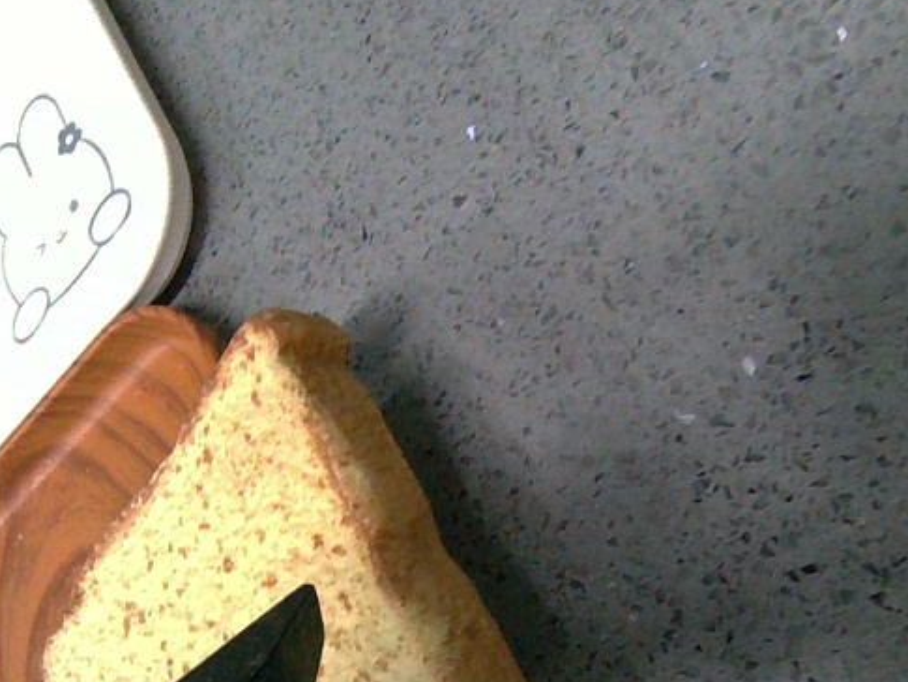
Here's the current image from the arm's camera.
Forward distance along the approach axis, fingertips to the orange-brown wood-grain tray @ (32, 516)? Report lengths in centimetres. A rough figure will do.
11 cm or so.
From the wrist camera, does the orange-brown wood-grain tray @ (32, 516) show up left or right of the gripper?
Easy: left.
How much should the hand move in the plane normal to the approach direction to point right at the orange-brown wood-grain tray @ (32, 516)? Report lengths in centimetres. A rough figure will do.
You'd move 17 cm left and 7 cm down.
